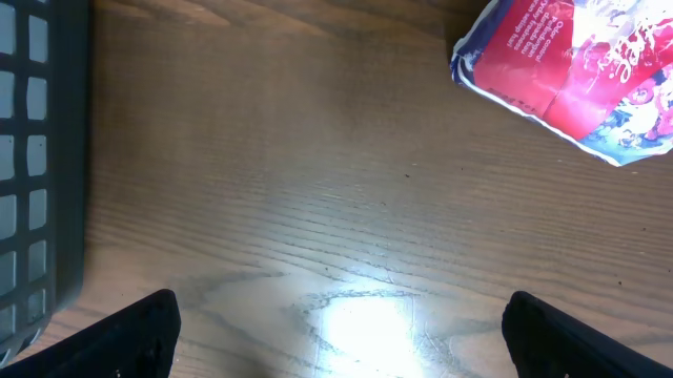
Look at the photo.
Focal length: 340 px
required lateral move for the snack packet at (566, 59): Right
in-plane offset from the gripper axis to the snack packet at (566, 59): Right by 0.12 metres / up by 0.06 metres
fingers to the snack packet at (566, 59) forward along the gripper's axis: 0.12 metres
